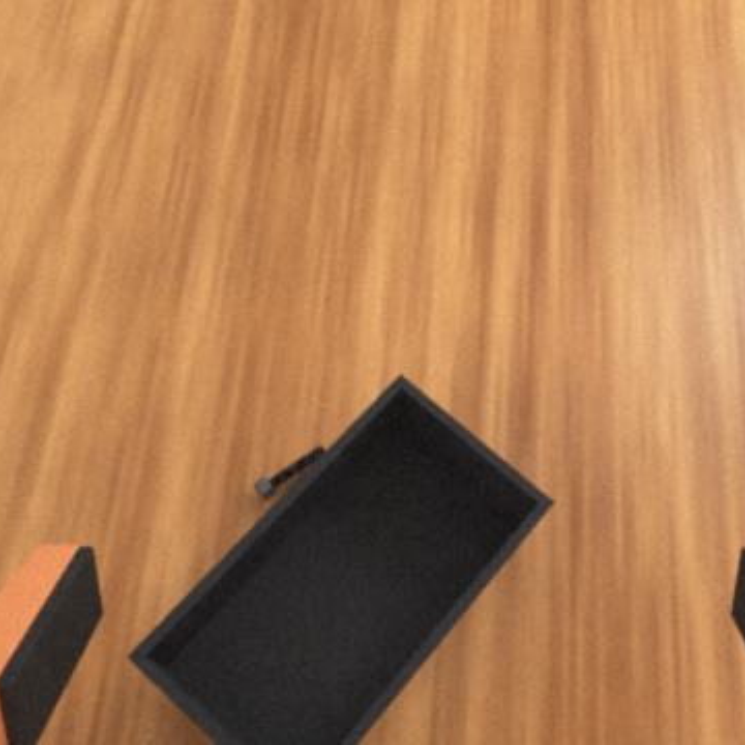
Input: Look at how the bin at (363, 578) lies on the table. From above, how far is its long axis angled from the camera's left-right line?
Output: Approximately 48 deg.
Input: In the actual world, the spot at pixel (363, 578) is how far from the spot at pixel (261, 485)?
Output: Approximately 3.2 cm.
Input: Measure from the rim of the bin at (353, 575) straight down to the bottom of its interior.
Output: Approximately 2.6 cm.
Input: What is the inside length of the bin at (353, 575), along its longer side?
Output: Approximately 7.6 cm.
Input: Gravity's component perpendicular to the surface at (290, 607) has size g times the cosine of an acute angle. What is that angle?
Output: Approximately 0 deg.
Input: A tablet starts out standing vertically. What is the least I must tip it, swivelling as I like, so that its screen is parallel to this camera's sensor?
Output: Approximately 67 deg.
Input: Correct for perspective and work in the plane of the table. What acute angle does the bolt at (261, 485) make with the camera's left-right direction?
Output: Approximately 37 deg.
